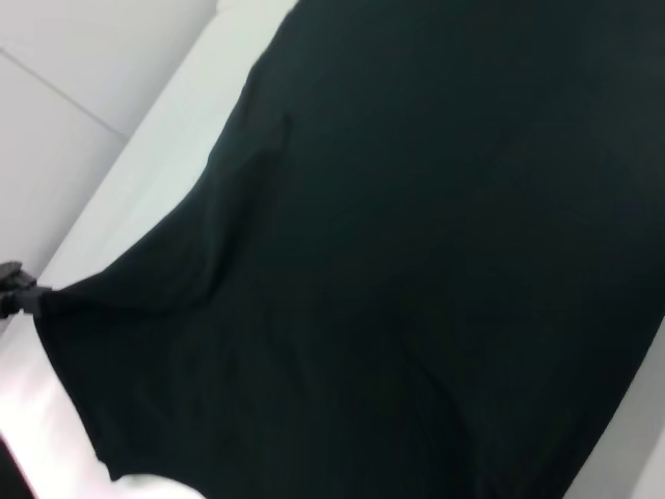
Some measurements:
Give me the depth of pixel column 129, row 300.
Around 535 mm
Give me the depth of pixel column 560, row 300.
Around 299 mm
Give me the depth of pixel column 178, row 25.
Around 954 mm
Give me the depth of pixel column 183, row 324.
Around 492 mm
Give me the depth of pixel column 53, row 207.
Around 894 mm
